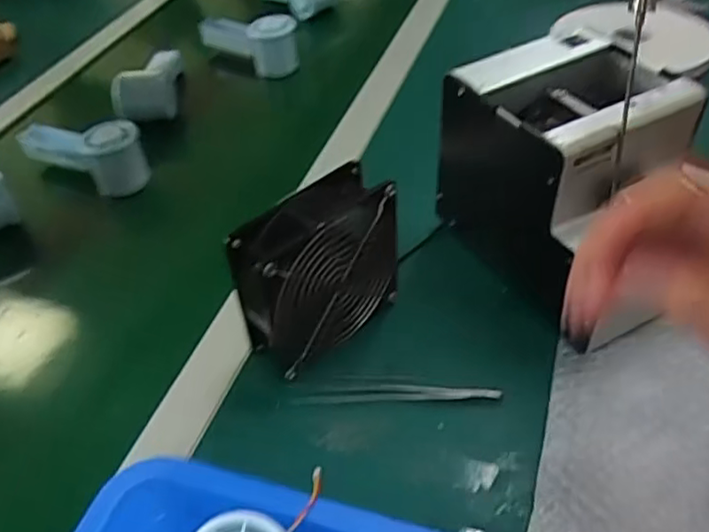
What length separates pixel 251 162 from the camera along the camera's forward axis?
0.947 meters

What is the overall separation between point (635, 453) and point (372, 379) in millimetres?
172

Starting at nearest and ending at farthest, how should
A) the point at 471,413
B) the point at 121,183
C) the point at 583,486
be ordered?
the point at 583,486 → the point at 471,413 → the point at 121,183

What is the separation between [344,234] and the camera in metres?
0.431

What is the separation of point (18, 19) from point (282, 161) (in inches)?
24.41

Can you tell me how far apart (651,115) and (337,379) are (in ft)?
0.905

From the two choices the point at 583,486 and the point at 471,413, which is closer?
the point at 583,486

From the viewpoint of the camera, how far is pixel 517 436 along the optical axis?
0.430 meters

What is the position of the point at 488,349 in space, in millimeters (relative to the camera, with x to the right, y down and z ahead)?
(98, 62, 485)

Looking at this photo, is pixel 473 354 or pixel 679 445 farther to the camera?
pixel 473 354

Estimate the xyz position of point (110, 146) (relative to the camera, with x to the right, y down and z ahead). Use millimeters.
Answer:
(-242, -118, 632)

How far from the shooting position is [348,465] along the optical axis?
0.422 meters

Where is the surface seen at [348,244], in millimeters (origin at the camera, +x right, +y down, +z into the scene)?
(-4, -15, 437)

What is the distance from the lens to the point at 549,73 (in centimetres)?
48.3

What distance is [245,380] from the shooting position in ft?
1.536

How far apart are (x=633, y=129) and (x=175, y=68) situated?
0.635 m

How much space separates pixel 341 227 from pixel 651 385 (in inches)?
9.10

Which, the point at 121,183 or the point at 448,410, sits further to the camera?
the point at 121,183

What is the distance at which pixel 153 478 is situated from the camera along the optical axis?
15.08 inches

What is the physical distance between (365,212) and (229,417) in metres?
0.168

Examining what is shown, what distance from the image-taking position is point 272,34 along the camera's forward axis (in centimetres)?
78.9

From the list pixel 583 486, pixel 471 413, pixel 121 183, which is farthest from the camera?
pixel 121 183

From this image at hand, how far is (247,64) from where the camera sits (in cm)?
83.6
